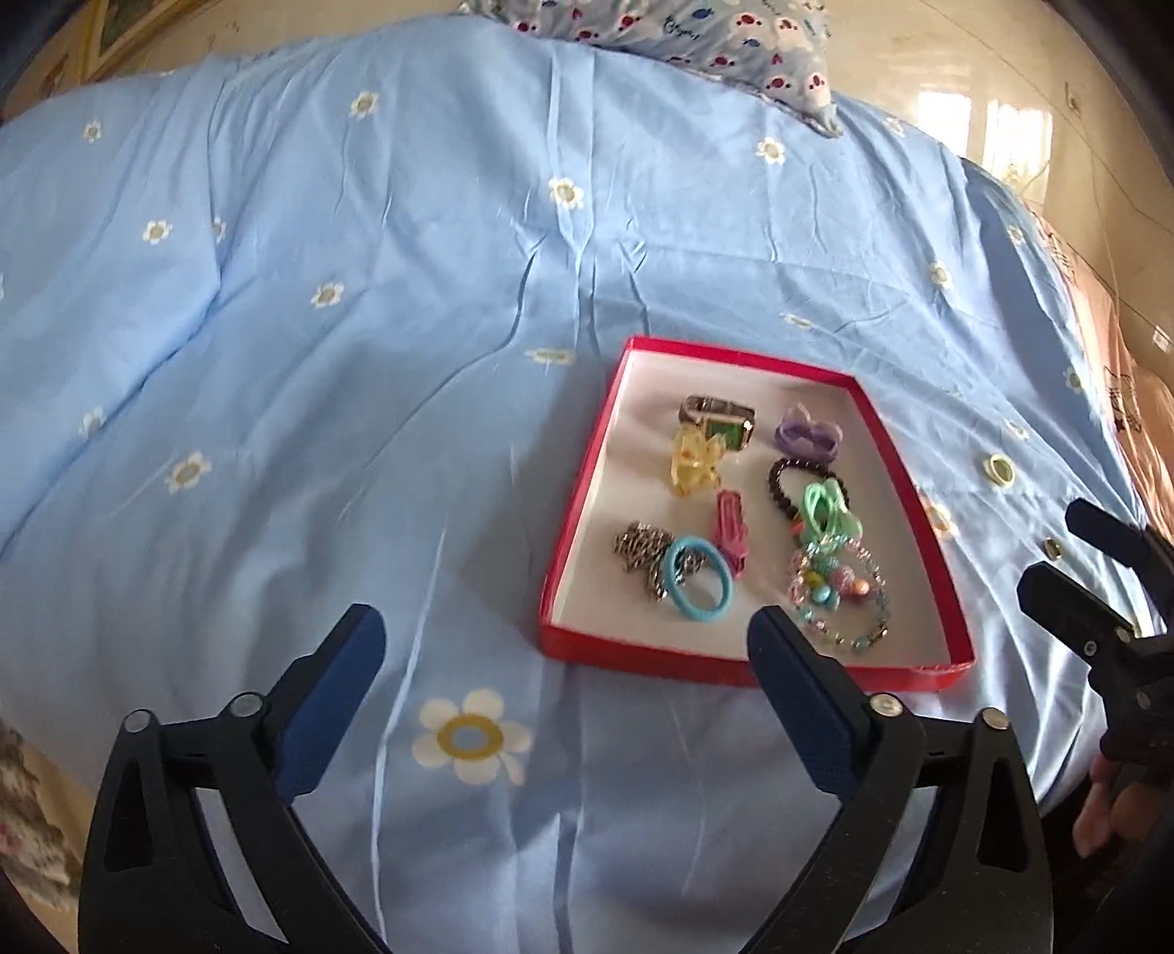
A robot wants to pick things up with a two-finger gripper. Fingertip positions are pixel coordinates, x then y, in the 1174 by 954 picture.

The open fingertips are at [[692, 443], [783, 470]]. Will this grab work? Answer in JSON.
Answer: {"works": false, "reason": "slips"}

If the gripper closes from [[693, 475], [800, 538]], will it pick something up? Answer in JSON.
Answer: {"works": false, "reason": "finger_hits_object"}

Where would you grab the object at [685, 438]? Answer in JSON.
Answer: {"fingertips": [[653, 462], [734, 479]]}

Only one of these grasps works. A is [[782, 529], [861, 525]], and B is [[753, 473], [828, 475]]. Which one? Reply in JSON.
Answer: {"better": "A", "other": "misses"}

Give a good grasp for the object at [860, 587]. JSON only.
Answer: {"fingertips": [[788, 547], [864, 536]]}

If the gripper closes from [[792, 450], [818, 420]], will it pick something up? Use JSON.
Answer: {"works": true}

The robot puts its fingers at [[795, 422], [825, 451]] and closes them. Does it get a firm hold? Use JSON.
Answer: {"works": false, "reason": "too_narrow"}

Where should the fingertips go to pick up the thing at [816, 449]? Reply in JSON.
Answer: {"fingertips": [[764, 411], [853, 468]]}

